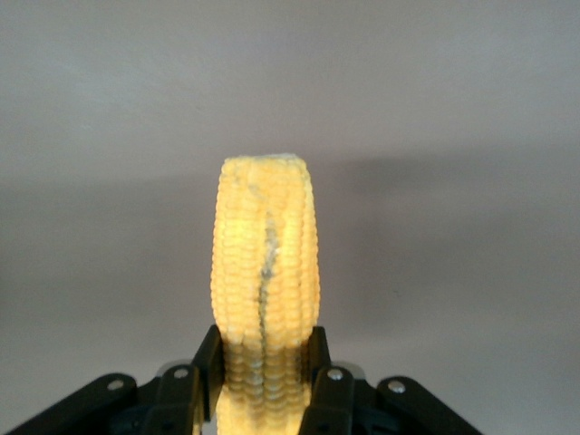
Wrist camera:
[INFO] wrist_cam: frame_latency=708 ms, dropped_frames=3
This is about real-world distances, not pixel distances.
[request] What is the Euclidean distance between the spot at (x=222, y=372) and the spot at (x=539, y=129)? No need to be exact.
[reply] 298 millimeters
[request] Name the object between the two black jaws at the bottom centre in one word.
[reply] Corn
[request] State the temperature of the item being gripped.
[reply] Can't tell from the photo.
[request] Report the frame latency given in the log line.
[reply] The frame latency is 708 ms.
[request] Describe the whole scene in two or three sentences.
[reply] A black two-fingered gripper holds an upright ear of yellow corn with a greyish streak running down its front. Behind it is a plain grey surface with soft, blurry shadows.
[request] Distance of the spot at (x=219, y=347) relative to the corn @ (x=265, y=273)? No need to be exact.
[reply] 36 millimeters
